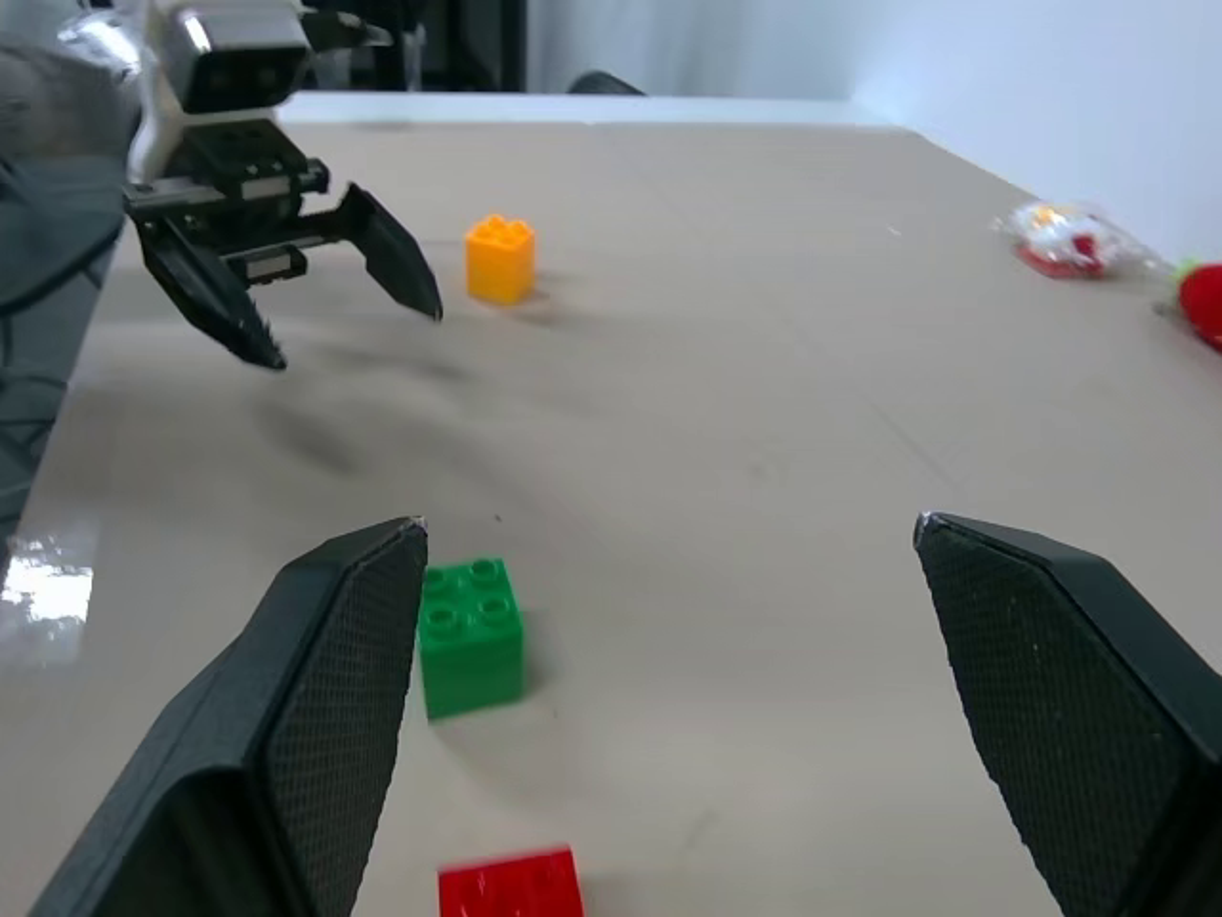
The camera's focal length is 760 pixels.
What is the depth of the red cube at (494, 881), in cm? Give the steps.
Physical size: about 3.0 cm
Opposite edges: (438, 881), (577, 881)
Size in the image = 577 - 438 = 139 px
Distance = focal length * physical size / size in the image = 760 * 3.0 / 139 = 16.4 cm
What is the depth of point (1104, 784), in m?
0.066
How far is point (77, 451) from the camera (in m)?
0.311
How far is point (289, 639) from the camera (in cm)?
6.7
